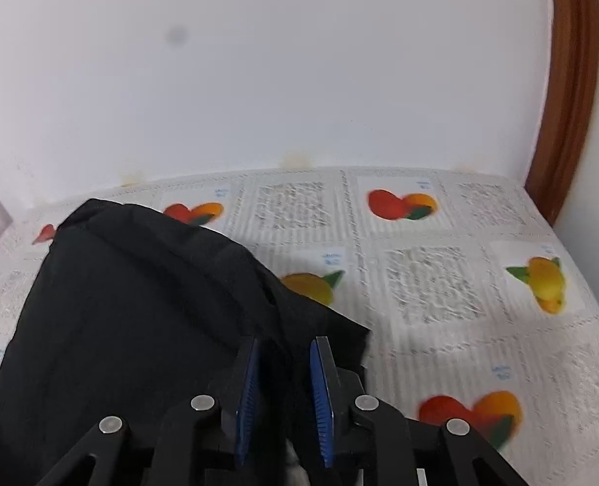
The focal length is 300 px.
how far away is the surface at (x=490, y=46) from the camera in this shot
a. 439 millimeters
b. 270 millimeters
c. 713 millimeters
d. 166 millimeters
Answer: b
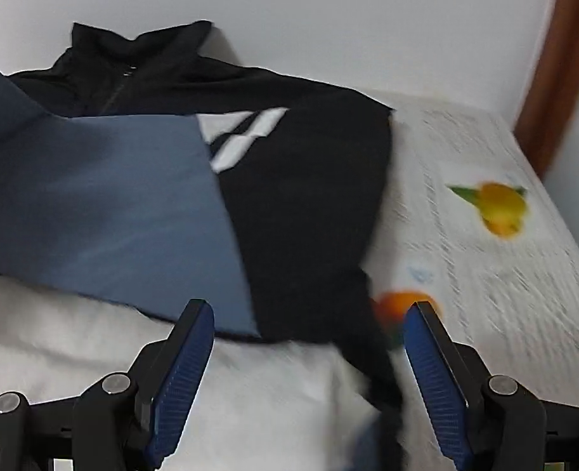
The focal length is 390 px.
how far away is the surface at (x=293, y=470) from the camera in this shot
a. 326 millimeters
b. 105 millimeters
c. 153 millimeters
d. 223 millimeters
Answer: c
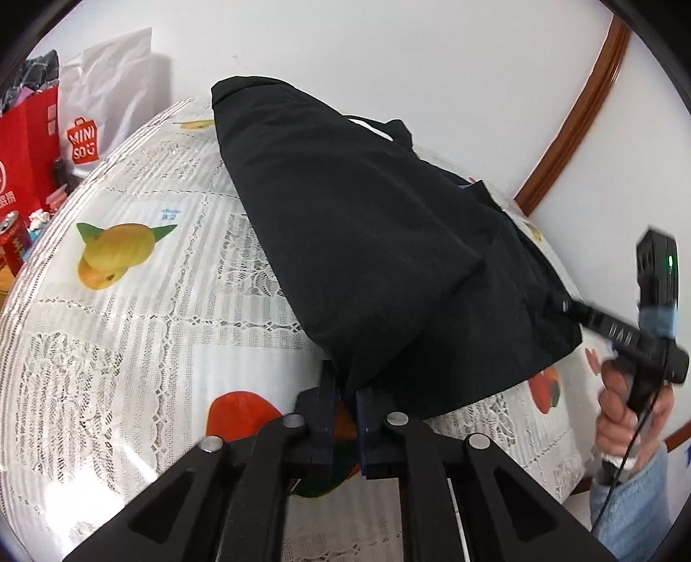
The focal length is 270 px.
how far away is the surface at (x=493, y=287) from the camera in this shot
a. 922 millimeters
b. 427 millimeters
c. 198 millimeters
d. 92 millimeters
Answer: c
